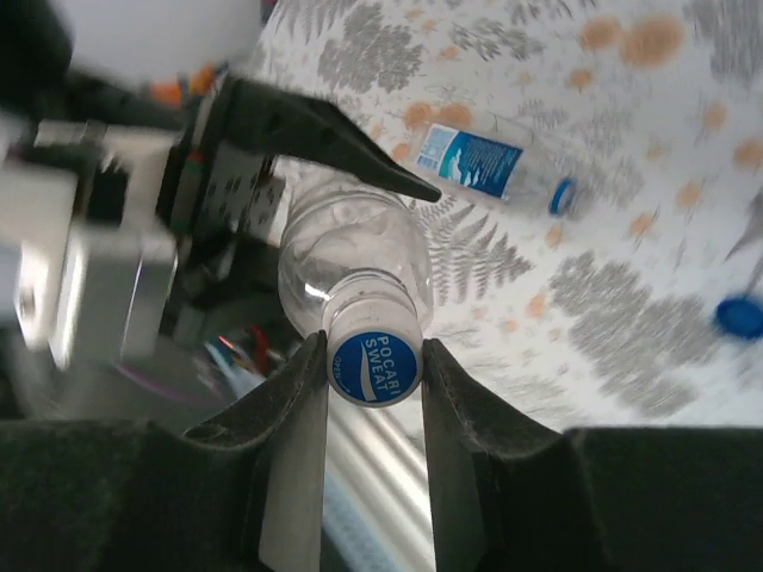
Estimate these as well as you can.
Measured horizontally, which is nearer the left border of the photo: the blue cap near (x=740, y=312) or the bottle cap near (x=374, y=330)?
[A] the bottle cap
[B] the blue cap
[A]
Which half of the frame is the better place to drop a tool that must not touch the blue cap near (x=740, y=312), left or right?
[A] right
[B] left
[B]
